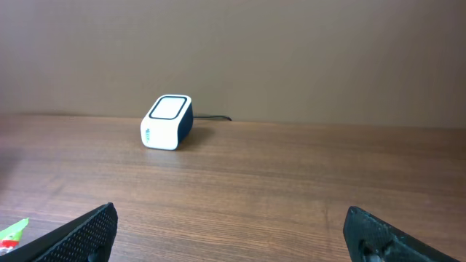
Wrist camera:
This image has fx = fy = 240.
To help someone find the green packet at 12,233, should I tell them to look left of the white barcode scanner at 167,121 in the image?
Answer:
yes
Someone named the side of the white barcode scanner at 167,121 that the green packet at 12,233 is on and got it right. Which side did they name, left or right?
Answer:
left
